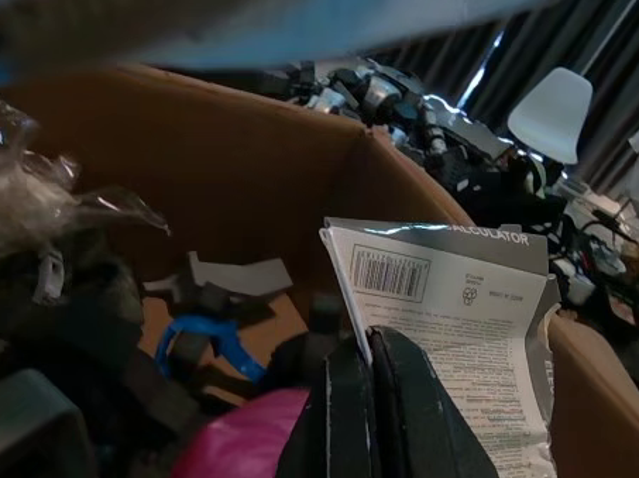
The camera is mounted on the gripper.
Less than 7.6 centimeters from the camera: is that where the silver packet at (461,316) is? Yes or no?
No
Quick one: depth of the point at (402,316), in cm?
13.1 centimeters
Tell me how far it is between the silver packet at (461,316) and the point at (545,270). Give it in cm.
3.5 centimeters
